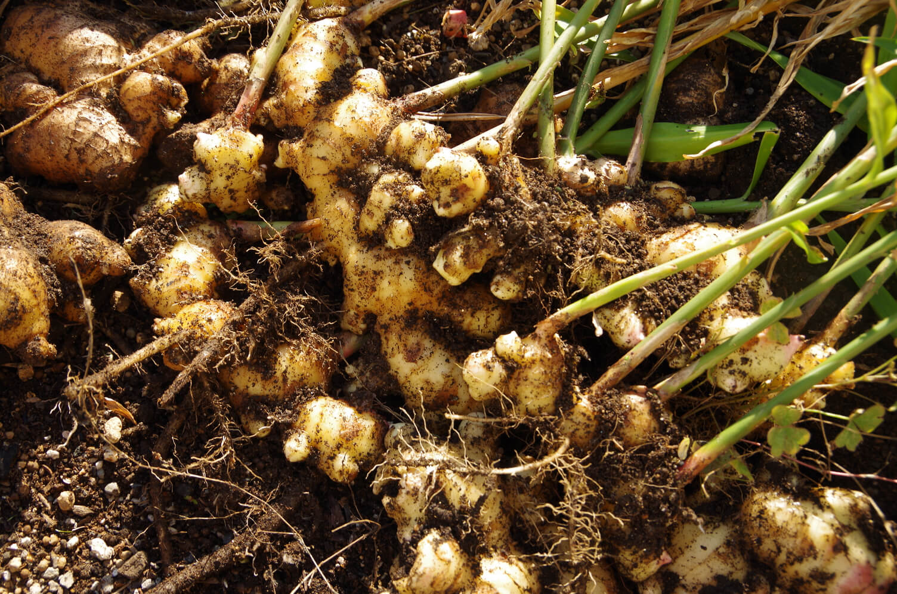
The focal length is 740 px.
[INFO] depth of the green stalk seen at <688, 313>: 30.2 cm
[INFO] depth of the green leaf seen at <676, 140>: 36.3 cm
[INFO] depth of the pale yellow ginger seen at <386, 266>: 33.9 cm
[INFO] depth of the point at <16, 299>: 32.2 cm
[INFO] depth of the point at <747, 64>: 38.9 cm
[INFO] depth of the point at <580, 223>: 33.4 cm
